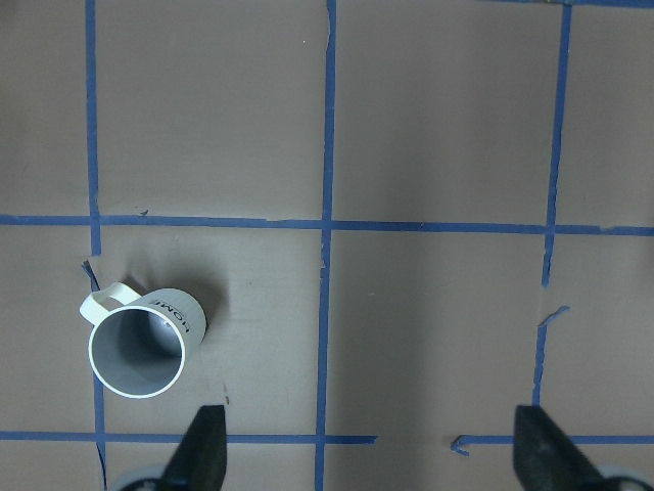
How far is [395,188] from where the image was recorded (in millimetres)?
502

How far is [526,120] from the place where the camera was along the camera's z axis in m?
0.499

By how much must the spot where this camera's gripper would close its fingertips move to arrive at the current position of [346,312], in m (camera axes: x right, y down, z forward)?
(0.006, 0.013, 0.354)

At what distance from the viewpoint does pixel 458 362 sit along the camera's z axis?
52.5 centimetres

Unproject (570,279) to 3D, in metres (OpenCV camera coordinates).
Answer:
(0.264, 0.035, 0.519)

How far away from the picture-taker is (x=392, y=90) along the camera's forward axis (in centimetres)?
49.1

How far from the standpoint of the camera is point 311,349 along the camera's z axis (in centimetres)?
51.8

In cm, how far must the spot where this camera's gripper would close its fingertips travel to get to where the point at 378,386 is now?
37.9

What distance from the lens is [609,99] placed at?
0.500m

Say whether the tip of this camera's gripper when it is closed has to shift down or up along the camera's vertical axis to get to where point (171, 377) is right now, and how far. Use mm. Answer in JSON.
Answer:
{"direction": "down", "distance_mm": 65}

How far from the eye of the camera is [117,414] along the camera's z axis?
519mm

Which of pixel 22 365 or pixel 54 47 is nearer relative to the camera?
pixel 54 47

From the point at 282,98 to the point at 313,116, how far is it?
3.6 cm

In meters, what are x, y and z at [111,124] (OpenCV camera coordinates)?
(-0.223, -0.126, 0.484)

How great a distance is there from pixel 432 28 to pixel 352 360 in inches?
14.17

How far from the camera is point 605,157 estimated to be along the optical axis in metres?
0.506

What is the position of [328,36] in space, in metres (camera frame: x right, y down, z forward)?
(-0.001, -0.215, 0.483)

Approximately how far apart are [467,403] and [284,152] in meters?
0.341

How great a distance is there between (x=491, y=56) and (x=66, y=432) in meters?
0.607

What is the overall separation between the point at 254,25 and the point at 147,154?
0.563ft

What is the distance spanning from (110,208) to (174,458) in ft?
1.426

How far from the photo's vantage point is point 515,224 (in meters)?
0.511

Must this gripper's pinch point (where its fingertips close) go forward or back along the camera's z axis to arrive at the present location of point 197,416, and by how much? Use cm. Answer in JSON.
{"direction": "back", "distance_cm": 2.3}

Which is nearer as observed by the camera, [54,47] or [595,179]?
[54,47]
